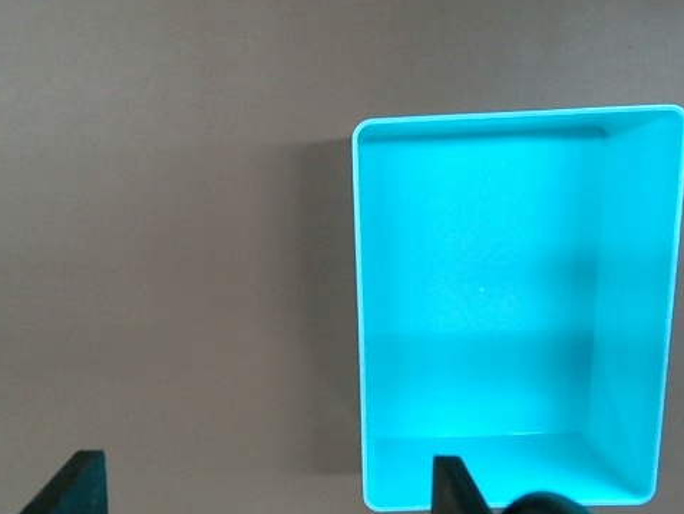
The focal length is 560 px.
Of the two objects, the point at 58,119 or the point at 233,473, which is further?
the point at 233,473

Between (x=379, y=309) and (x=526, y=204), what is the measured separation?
16.5 centimetres

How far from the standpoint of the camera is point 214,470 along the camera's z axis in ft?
1.84

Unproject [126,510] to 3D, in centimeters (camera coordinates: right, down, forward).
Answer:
(-22.7, 26.8, 56.8)

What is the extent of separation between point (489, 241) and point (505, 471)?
20.7cm

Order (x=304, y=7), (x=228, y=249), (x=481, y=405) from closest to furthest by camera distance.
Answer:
(x=304, y=7), (x=228, y=249), (x=481, y=405)

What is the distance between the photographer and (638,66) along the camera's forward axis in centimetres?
49.7

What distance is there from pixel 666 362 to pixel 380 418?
252 millimetres

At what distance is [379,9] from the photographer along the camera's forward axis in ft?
1.58

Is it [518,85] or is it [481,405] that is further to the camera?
[481,405]

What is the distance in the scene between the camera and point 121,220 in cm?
51.0

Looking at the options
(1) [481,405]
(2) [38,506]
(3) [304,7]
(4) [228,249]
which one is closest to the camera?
(2) [38,506]

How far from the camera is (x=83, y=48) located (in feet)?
1.58

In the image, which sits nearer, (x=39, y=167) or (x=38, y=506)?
(x=38, y=506)

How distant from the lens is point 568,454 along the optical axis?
1.721ft

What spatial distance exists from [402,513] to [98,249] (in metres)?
0.41

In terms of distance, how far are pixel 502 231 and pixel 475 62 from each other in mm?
152

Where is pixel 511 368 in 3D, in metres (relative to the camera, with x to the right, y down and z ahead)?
(0.163, 0.108, 0.545)

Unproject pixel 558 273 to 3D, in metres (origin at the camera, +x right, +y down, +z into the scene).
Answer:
(0.202, 0.015, 0.529)

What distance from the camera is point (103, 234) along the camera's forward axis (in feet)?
1.68

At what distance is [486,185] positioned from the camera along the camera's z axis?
0.51 m

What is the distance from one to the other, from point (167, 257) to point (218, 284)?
55 millimetres

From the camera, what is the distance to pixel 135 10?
1.562ft
